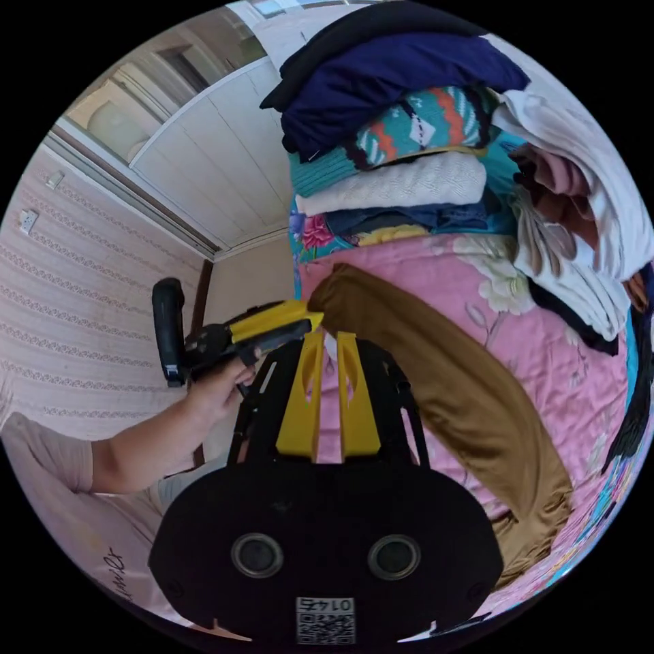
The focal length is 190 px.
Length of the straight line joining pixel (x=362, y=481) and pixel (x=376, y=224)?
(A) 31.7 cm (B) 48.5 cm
A
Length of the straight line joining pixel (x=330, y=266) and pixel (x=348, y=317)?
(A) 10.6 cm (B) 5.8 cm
A
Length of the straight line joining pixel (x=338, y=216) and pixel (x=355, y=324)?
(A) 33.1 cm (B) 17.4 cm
B
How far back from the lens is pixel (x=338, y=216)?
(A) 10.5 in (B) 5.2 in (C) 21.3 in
A
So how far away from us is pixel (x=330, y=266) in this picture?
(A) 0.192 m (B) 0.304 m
B
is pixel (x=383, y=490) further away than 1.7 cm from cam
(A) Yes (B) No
A
